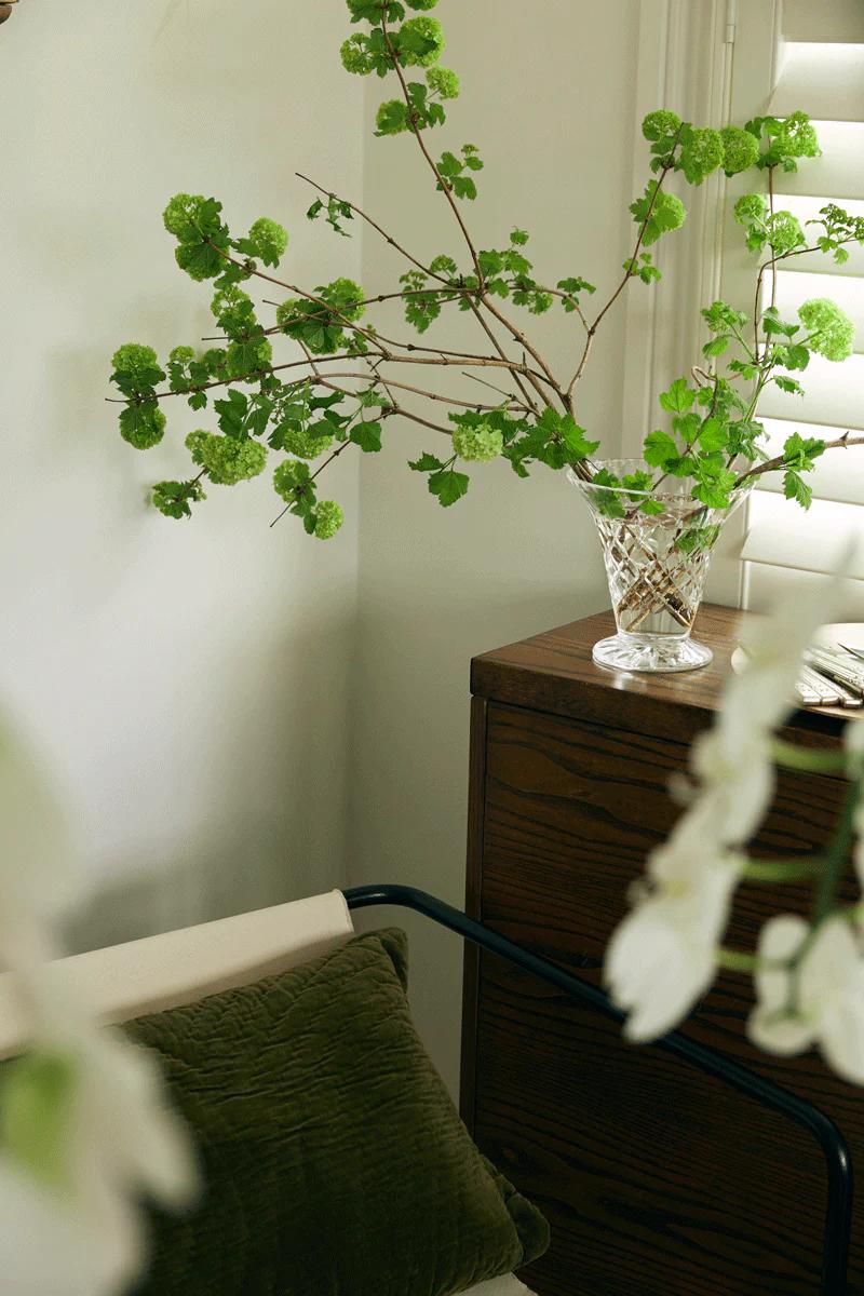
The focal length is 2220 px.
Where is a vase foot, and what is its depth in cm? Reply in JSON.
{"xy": [650, 653], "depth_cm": 249.3}
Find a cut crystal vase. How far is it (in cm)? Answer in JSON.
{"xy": [653, 565], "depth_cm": 246.1}
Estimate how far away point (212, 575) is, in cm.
289.6
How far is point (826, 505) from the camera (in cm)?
263.4
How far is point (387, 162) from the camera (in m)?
2.996
